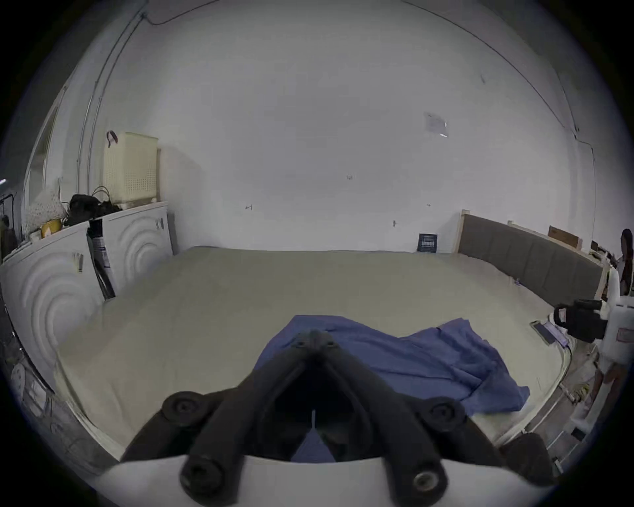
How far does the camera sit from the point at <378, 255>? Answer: About 42.8 inches.
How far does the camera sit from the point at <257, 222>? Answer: About 45.8 inches.
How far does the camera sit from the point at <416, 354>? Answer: About 14.2 inches.
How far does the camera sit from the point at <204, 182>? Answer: About 41.7 inches.
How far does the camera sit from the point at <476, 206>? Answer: About 45.9 inches.
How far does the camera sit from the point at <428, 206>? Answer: About 46.0 inches.
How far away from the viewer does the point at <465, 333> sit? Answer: About 15.5 inches.
